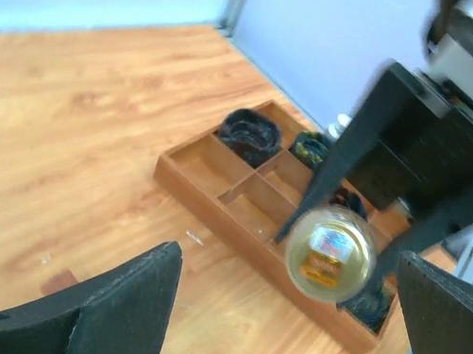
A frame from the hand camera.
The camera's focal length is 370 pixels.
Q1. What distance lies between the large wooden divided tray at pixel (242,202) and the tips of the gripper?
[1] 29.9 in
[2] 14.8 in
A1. 2

